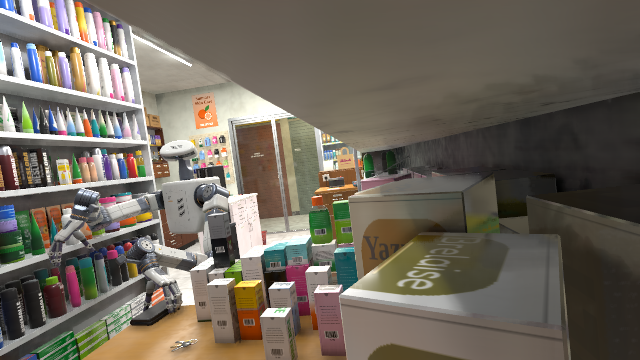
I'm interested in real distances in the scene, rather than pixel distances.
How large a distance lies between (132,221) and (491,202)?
7.107 feet

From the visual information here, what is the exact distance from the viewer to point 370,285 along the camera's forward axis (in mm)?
114

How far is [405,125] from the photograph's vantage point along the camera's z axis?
215 mm

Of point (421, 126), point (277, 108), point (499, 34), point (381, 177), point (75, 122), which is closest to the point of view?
point (499, 34)

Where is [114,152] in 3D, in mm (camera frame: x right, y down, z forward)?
(-1297, -174, 2143)

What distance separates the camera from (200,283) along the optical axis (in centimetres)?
103.9

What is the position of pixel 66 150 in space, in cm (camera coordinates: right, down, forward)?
(-134.4, -15.6, 180.0)

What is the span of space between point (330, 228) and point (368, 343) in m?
0.932

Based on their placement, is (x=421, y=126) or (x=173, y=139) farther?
(x=173, y=139)

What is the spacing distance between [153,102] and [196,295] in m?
5.934

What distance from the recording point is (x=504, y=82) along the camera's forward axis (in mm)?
96

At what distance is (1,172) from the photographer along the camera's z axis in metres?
1.316

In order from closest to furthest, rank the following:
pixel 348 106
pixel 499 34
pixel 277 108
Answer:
1. pixel 499 34
2. pixel 348 106
3. pixel 277 108

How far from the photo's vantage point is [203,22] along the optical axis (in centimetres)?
3.4

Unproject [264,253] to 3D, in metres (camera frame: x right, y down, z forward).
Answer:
(-0.166, 0.220, 1.017)

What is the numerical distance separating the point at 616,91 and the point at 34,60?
6.592 feet

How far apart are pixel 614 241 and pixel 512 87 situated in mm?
70

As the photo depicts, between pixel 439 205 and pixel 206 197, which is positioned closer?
pixel 439 205

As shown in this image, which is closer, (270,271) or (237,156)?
(270,271)

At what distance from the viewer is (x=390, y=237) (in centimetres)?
19.3

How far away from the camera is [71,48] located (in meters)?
1.742

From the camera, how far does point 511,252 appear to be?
12.9 cm

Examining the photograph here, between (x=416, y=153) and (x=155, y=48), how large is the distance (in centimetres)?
405.4
